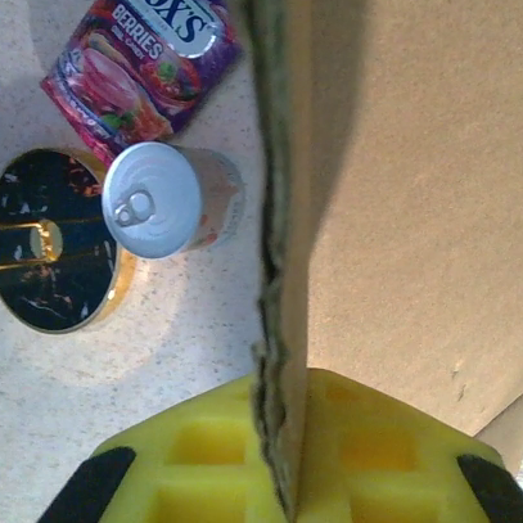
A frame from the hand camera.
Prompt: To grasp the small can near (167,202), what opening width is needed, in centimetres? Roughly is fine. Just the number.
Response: 7

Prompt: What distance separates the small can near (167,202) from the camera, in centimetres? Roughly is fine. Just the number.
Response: 32

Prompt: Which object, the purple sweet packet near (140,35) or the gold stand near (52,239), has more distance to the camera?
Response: gold stand

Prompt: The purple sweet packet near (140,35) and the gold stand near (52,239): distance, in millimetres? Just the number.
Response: 181

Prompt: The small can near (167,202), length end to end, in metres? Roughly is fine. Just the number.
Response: 0.10

